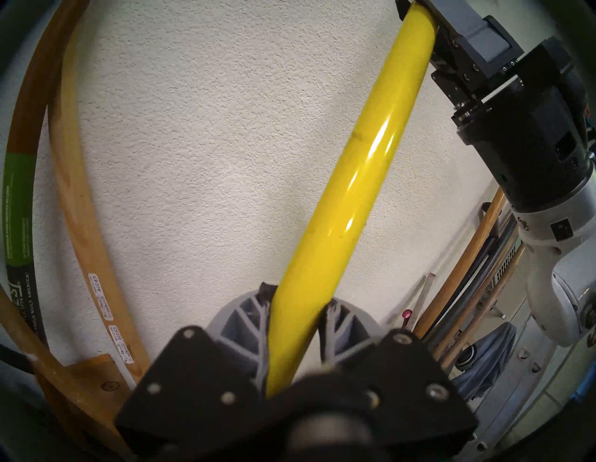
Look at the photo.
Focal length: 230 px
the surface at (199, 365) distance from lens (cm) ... 6
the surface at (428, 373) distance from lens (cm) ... 6
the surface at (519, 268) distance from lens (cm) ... 212
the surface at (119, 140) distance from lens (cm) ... 20
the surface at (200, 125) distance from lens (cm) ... 23
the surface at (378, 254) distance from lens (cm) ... 47
